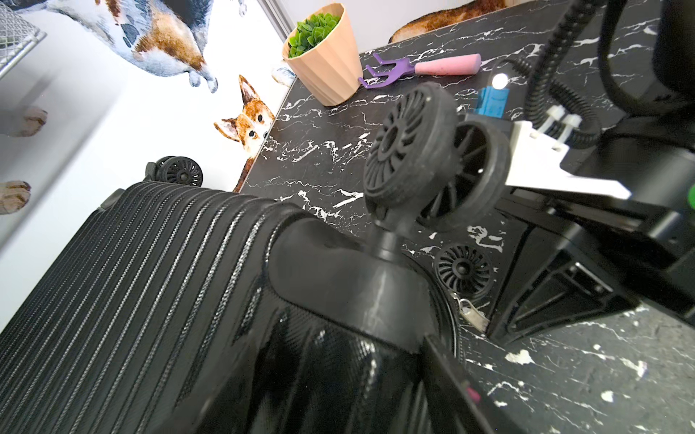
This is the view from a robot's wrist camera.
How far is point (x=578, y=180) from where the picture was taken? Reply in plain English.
It's 13.0 cm away.
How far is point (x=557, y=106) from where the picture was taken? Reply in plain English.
It's 13.7 cm away.
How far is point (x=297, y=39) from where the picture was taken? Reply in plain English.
It's 45.8 cm away.
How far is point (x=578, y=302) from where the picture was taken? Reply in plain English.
It's 15.8 cm away.
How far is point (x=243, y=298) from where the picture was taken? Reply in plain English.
It's 11.7 cm away.
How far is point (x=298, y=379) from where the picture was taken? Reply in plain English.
It's 8.3 cm away.
